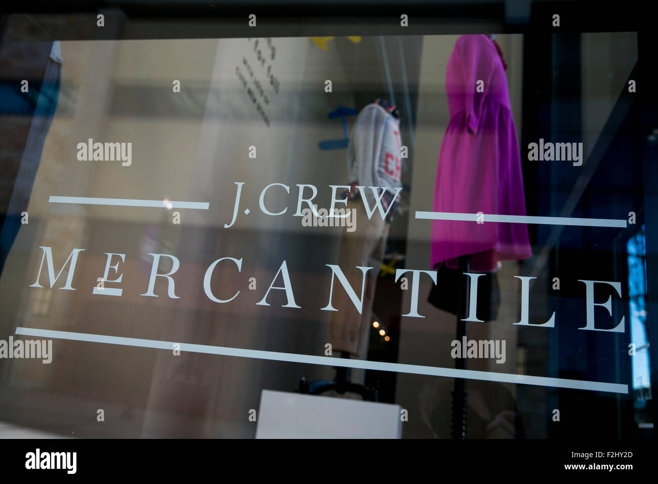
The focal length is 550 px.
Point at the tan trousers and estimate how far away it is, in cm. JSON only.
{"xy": [348, 261], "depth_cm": 182.8}
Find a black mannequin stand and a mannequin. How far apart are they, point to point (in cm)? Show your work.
Black mannequin stand: pixel (461, 361), depth ~ 167.9 cm
Mannequin: pixel (476, 179), depth ~ 184.6 cm
Gap across the image ~ 57.8 cm
Depth gap = 184.6 - 167.9 = 16.7 cm
Straight-line distance = sqrt(gap across the image**2 + depth gap**2) = sqrt(57.8**2 + 16.7**2) = 60.2 cm
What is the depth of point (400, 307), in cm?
178.3
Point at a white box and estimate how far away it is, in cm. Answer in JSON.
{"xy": [324, 417], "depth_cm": 167.8}
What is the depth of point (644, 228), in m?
1.606
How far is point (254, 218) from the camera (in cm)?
183.9
